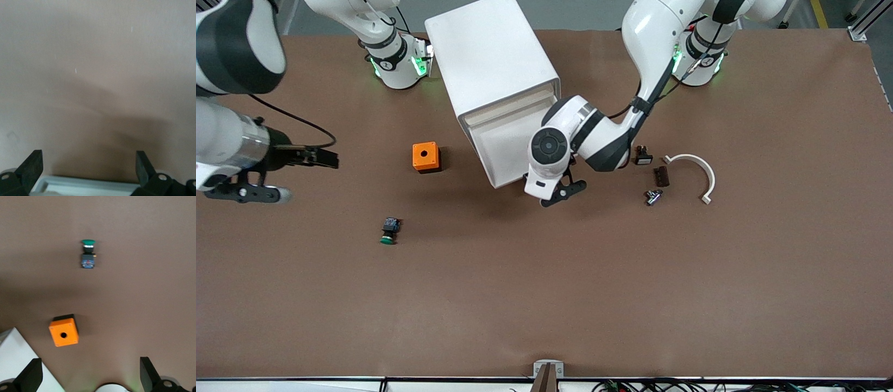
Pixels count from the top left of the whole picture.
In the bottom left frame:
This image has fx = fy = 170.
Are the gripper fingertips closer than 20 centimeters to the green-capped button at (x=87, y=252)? no
